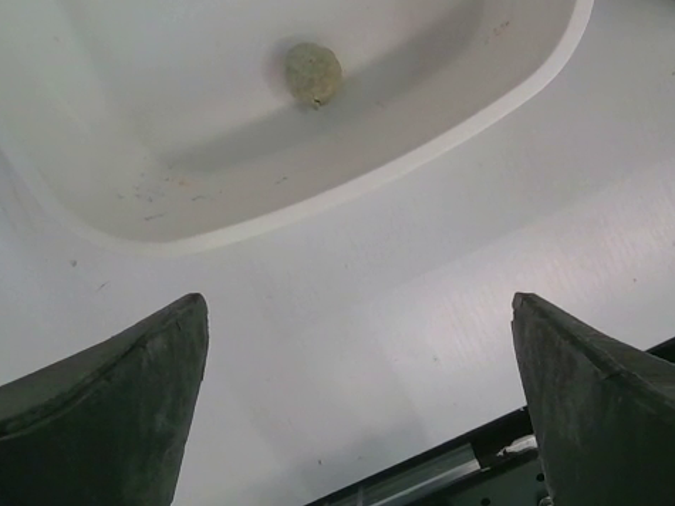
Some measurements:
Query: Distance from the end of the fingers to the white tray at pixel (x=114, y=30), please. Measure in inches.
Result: Approximately 9.8 inches.
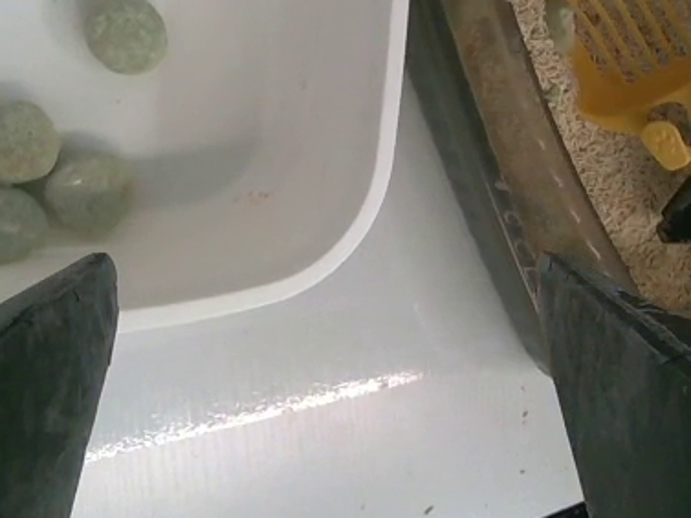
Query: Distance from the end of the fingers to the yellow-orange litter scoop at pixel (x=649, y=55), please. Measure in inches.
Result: Approximately 12.1 inches.
